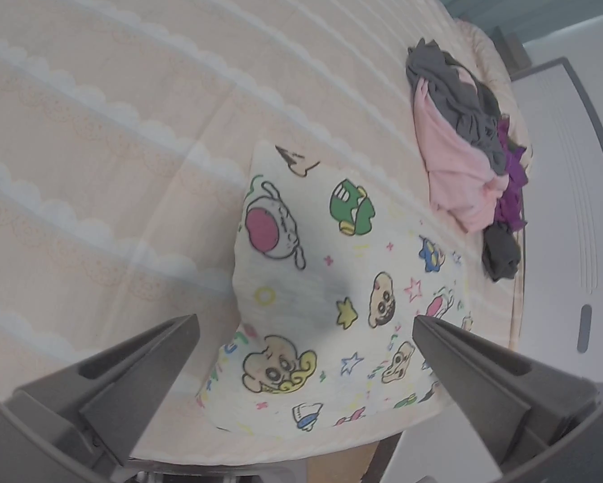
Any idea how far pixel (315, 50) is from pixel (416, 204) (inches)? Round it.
about 9 inches
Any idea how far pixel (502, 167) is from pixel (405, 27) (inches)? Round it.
about 14 inches
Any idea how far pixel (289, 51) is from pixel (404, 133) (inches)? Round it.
about 7 inches
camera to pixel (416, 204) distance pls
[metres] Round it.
about 0.29 metres
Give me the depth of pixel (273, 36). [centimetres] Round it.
about 18 centimetres
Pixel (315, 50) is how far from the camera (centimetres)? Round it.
about 20 centimetres
